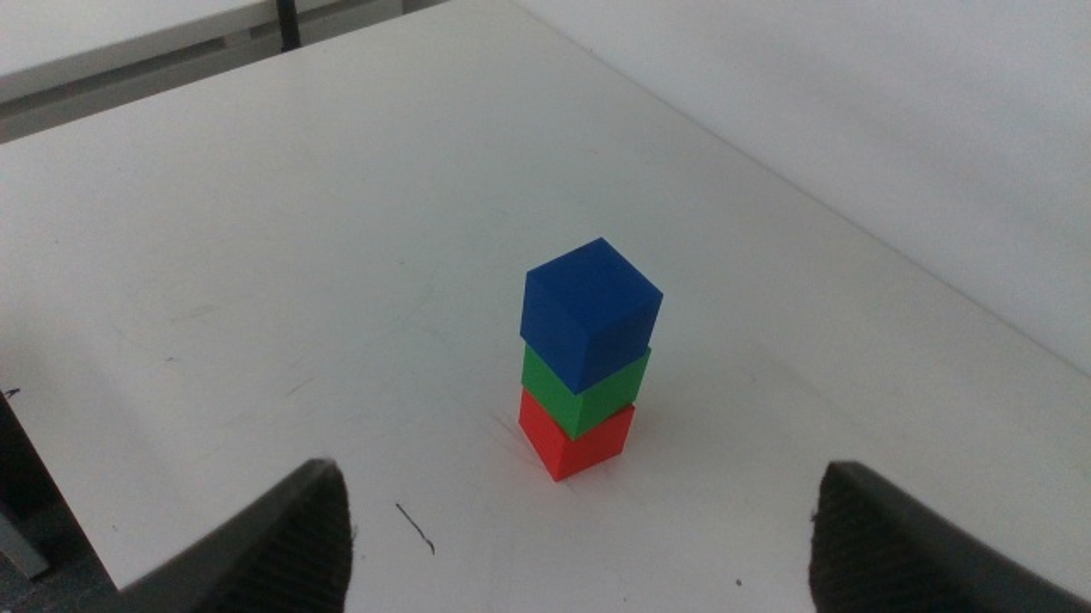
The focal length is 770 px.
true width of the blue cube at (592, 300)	70 mm
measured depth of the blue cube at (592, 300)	383 mm
